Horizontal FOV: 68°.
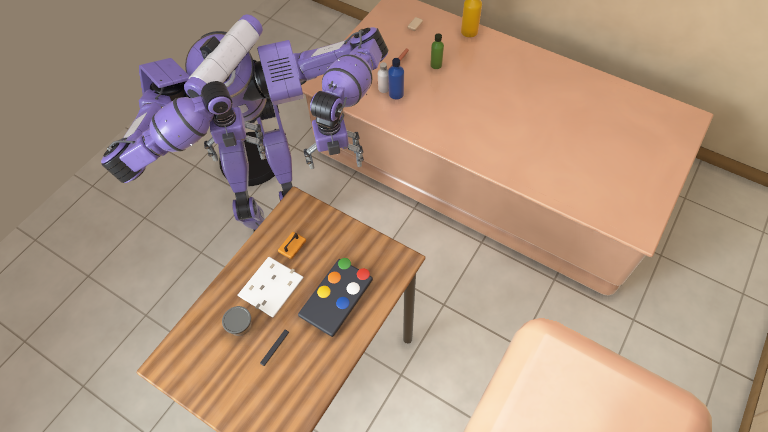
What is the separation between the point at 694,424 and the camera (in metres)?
1.51

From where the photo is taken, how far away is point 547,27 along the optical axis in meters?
3.07

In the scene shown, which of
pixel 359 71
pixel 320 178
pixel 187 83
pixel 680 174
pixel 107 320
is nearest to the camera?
pixel 359 71

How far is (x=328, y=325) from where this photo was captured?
1807 mm

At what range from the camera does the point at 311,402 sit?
170.8cm

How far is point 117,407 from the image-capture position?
100.06 inches

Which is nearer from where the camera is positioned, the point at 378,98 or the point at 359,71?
the point at 359,71

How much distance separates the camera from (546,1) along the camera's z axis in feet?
9.70

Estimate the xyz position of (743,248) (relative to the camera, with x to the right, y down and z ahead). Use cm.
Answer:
(181.2, 16.4, 288.0)

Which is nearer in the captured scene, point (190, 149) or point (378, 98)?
point (378, 98)

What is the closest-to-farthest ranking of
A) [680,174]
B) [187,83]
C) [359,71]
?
[359,71], [187,83], [680,174]

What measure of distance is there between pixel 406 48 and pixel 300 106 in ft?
2.78

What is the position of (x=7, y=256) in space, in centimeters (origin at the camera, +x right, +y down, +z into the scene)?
(-194.5, 20.9, 295.3)

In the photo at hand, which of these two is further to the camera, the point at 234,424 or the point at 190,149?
the point at 190,149

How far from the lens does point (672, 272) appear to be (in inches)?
111.04

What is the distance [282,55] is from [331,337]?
36.35 inches

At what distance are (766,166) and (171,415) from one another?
3177 millimetres

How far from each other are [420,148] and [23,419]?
2135 mm

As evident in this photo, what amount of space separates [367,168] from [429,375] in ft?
3.69

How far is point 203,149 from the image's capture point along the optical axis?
3.29m

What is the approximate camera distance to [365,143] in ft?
9.43

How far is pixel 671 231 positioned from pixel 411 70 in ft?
5.14

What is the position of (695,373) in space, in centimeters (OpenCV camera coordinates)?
(139.6, 70.6, 256.1)
